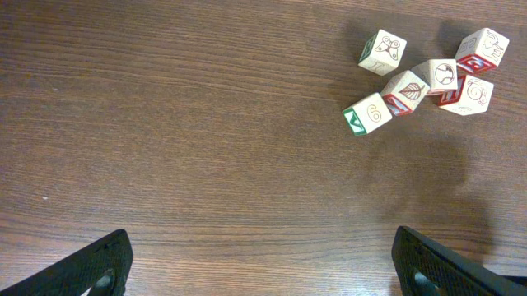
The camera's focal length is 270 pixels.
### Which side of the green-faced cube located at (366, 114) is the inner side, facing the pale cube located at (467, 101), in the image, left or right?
Right.

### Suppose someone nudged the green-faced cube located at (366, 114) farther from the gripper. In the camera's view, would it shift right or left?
Right.

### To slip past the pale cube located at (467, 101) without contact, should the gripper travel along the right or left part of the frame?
Left.

